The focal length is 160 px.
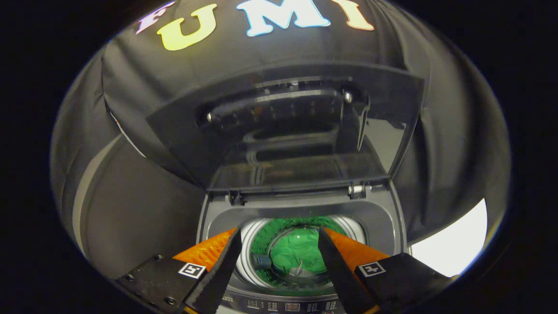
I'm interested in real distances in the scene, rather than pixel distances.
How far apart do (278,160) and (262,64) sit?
1.895 ft

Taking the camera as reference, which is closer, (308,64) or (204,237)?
(308,64)

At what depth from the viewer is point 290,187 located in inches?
11.30

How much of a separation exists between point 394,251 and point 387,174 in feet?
0.547

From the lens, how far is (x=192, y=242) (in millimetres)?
295

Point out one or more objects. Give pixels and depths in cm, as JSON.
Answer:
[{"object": "washing machine", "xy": [302, 216], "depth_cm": 31.2}]

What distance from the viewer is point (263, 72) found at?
0.472 feet

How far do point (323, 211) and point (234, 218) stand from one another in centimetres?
19.2

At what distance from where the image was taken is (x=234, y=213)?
307mm

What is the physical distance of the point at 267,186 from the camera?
290 millimetres

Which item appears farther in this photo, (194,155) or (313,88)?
(194,155)

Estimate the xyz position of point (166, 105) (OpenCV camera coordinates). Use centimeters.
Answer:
(-14.9, -8.4, 16.1)

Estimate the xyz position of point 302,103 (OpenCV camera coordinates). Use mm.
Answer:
(25, -70, 167)

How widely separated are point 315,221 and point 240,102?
299 mm

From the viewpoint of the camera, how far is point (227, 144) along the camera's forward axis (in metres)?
0.215

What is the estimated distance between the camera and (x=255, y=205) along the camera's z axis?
0.994 feet

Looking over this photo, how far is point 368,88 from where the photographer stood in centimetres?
14.6
